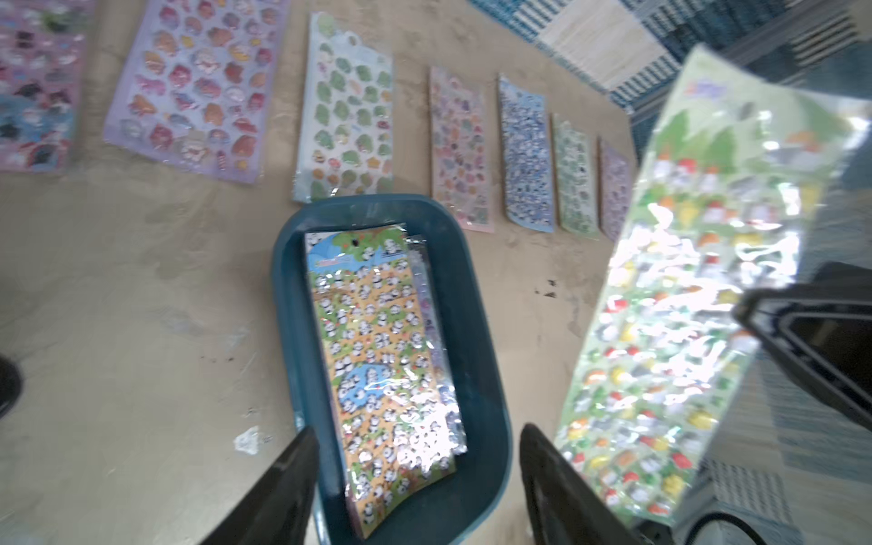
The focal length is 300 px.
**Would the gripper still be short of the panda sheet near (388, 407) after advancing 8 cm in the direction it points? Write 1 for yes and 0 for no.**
1

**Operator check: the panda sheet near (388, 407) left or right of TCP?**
Left

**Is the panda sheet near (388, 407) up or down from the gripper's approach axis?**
Down

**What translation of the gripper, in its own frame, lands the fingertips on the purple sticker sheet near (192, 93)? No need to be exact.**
18 cm left, 9 cm up, 21 cm forward

